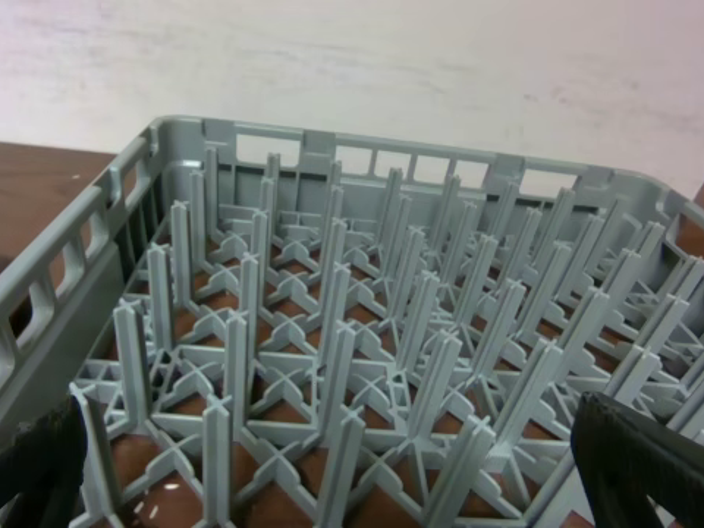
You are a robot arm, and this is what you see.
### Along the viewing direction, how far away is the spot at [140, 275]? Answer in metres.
0.364 metres

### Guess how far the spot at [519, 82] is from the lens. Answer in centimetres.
57.0 centimetres

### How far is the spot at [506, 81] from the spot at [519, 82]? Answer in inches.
0.6 inches

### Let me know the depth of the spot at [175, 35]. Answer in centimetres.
51.3 centimetres

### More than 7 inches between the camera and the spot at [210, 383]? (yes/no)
yes

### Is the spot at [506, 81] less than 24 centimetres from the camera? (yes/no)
no

